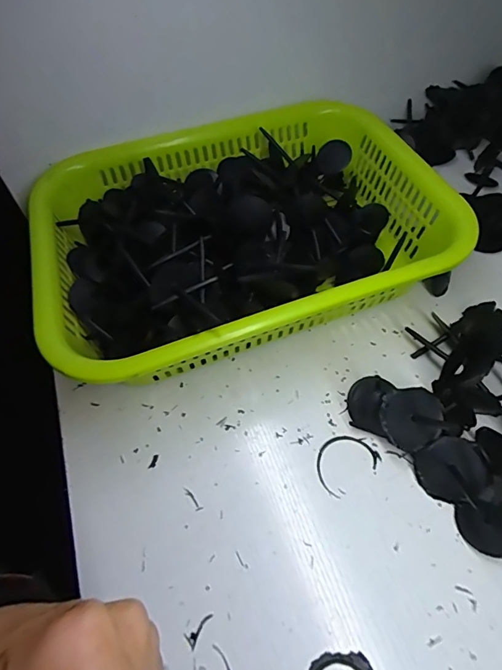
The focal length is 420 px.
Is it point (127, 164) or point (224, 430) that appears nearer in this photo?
point (224, 430)

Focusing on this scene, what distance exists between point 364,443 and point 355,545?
2.72 inches

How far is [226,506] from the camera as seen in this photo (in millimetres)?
333

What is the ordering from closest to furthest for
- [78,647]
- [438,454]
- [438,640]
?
[78,647], [438,640], [438,454]

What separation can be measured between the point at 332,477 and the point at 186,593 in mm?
123

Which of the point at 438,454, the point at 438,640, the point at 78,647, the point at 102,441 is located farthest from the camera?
the point at 102,441

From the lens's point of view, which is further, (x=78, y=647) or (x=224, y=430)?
(x=224, y=430)

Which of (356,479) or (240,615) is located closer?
(240,615)

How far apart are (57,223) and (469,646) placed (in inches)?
16.95

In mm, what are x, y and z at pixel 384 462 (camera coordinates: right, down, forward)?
(102, 93, 344)

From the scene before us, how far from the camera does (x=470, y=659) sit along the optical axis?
0.944 feet

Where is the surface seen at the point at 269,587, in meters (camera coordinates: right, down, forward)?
(0.012, 0.159, 0.309)

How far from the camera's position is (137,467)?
0.35 metres

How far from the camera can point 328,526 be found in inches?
12.79

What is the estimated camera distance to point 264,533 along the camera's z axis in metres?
0.32

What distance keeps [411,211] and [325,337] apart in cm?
15.2

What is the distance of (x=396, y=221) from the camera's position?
0.42 meters

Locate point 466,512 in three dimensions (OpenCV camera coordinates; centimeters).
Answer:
(15.2, 12.0, 32.2)

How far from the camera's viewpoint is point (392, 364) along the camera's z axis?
385mm

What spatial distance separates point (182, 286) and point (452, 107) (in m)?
0.45

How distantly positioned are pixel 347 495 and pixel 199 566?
0.11 meters

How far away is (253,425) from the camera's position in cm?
36.1

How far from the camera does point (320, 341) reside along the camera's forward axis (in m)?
0.40
